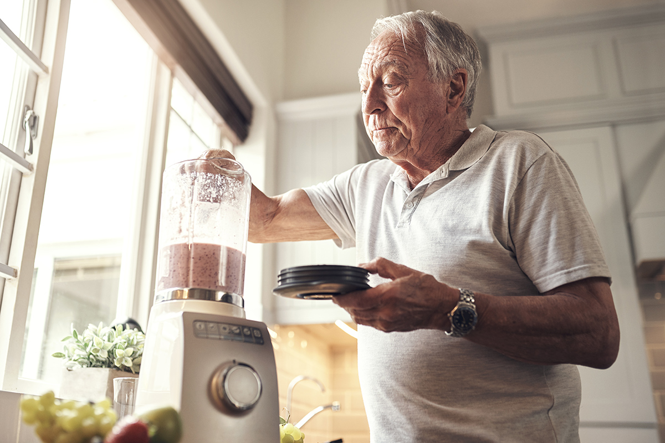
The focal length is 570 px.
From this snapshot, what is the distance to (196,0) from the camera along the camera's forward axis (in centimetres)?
197

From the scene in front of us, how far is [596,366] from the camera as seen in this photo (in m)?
0.98

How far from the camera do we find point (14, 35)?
125 cm

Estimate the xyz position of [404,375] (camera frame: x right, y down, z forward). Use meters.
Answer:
(0.14, 0.29, 1.06)

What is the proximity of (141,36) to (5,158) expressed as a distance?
31.3 inches

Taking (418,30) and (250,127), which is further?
(250,127)

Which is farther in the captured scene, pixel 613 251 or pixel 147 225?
pixel 613 251

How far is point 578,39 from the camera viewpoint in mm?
3135

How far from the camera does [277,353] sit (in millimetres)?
2416

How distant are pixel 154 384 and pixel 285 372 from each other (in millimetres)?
1774

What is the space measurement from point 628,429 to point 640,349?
1.17 feet

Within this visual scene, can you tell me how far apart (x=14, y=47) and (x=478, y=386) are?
121 cm

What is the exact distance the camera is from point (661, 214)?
2.65 meters

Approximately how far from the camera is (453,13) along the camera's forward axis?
3365 millimetres

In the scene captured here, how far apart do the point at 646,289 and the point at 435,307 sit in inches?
100

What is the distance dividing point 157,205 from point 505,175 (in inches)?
47.2

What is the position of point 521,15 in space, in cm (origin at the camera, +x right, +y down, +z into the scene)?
(112, -123, 337)

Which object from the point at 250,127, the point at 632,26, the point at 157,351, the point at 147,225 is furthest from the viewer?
the point at 632,26

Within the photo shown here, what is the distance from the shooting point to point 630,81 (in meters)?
2.99

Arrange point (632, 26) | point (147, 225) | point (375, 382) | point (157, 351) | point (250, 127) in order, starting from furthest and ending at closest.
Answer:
point (632, 26)
point (250, 127)
point (147, 225)
point (375, 382)
point (157, 351)

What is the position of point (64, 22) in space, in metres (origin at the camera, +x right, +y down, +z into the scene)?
(-0.68, -0.50, 1.42)

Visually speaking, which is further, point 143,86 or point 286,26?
point 286,26

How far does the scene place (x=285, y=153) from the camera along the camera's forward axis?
2711 millimetres
